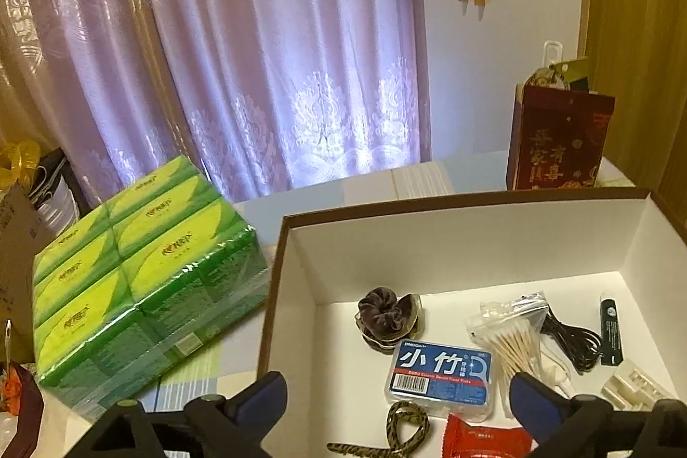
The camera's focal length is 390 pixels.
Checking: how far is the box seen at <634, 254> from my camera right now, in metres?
0.350
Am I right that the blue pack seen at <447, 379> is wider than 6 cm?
Yes
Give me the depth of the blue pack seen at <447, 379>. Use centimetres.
29.2
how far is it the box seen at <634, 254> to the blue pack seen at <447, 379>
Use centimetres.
24.0
